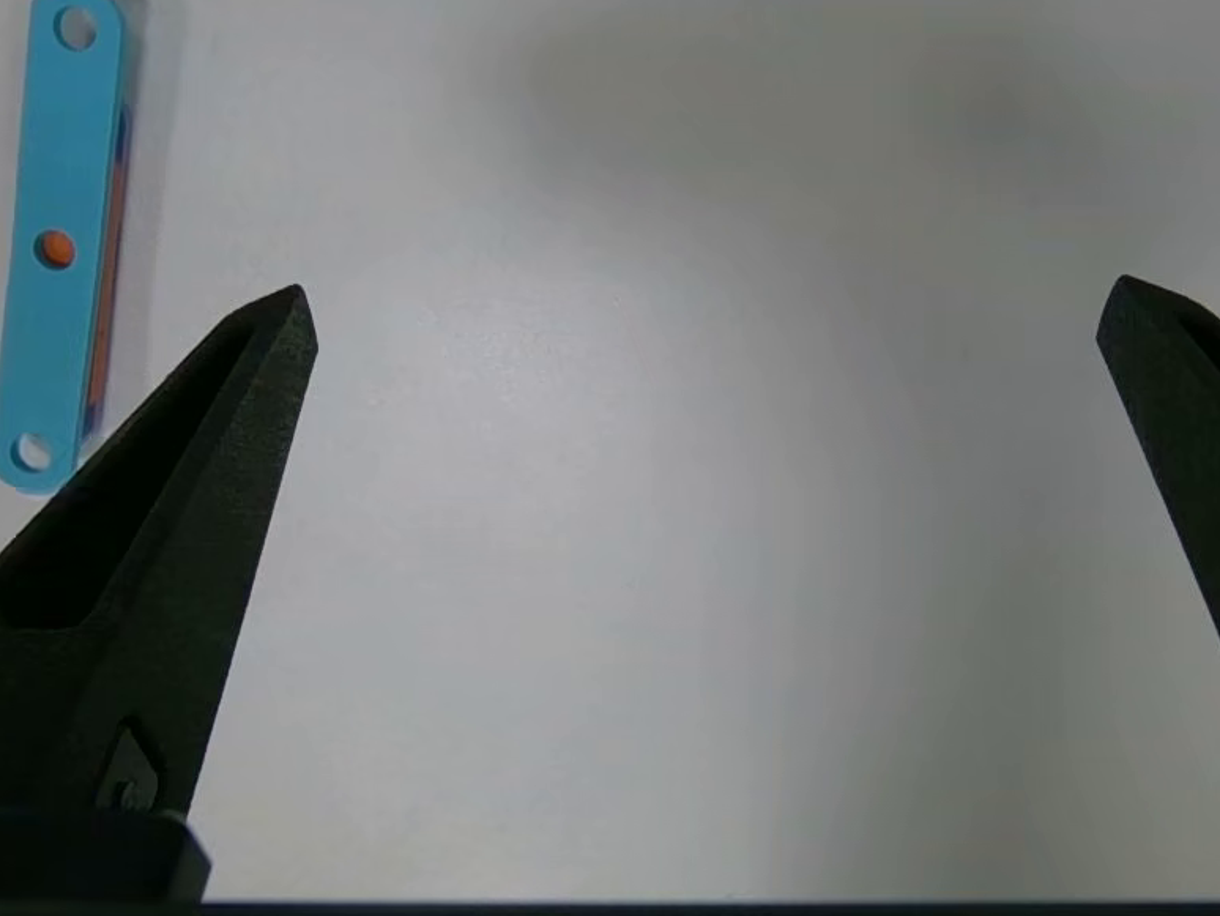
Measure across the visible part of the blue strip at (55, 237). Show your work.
True size ~ 2.1 cm
Opposite edges: (13, 233), (105, 242)
Size in pixels = sqrt((105 - 13)**2 + (242 - 233)**2) = 92 px
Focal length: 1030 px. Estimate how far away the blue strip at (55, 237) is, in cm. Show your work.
Depth = focal length * true size / size in pixels = 1030 * 2.1 / 92 = 23.5 cm
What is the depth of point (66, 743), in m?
0.069
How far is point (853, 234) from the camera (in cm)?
24.9
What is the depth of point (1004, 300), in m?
0.253
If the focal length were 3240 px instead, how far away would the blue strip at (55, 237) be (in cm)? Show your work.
Depth = focal length * true size / size in pixels = 3240 * 2.1 / 92 = 74.0 cm
